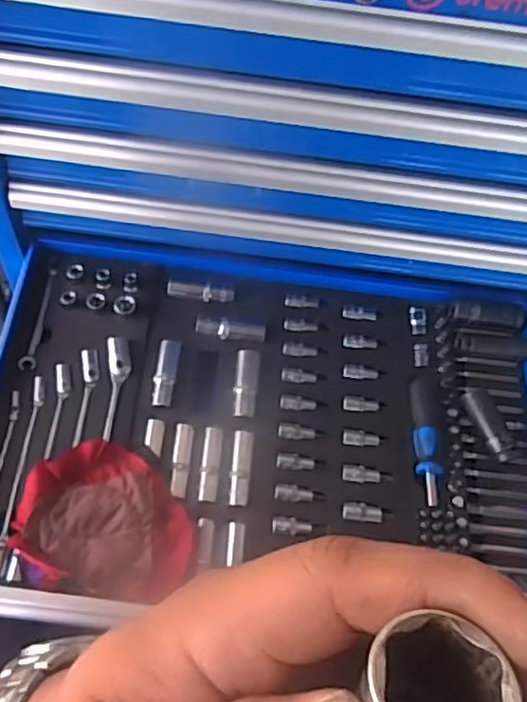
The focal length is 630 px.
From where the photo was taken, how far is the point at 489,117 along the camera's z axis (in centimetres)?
63.9

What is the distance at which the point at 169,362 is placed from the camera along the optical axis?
27.07 inches

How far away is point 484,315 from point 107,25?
1.664 ft

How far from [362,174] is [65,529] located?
0.503 m

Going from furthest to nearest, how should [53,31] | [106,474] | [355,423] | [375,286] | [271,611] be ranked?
[375,286]
[355,423]
[106,474]
[53,31]
[271,611]

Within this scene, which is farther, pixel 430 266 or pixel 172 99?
pixel 430 266

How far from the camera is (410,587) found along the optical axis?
0.415 feet

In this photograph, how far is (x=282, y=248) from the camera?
2.669ft

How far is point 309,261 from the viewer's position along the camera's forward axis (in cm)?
80.3

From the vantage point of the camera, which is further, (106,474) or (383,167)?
(383,167)

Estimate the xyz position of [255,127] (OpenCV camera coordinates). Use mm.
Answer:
(-10, -249, 701)

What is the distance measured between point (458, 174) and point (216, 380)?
342mm

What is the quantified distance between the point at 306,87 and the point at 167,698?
2.069 feet

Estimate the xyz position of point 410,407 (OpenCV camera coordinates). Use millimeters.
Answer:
(159, 62, 705)

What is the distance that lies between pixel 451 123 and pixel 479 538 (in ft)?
1.376

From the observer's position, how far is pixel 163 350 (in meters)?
0.691

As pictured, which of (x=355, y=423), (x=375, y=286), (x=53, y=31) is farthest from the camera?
(x=375, y=286)

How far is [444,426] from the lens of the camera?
691mm

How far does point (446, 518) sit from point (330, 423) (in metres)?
0.145

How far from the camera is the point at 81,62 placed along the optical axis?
57.6cm

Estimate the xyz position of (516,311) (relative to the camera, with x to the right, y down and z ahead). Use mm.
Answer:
(285, -45, 746)

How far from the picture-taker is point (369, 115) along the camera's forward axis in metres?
0.681
